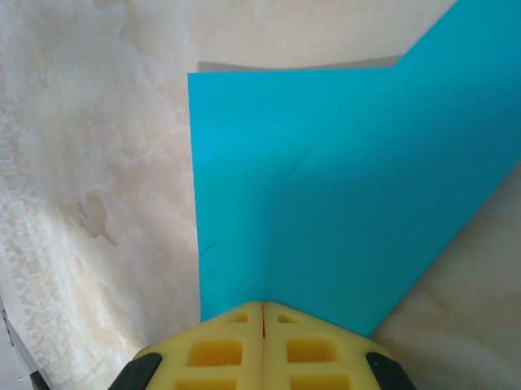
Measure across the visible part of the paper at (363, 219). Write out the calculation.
Physical span ≈ 5.5 cm
Endpoints: (355, 69), (370, 334)
Span in pixels = √((370 − 355)² + (334 − 69)²) = 265 px
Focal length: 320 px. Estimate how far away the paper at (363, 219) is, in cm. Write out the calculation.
Depth = focal length × physical span ÷ span in pixels = 320 × 5.5 ÷ 265 = 6.6 cm
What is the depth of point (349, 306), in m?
0.071
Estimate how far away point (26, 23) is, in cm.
16.7
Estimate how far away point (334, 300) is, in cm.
7.3
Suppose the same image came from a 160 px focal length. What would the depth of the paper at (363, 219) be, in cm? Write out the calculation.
Depth = focal length × physical span ÷ span in pixels = 160 × 5.5 ÷ 265 = 3.3 cm
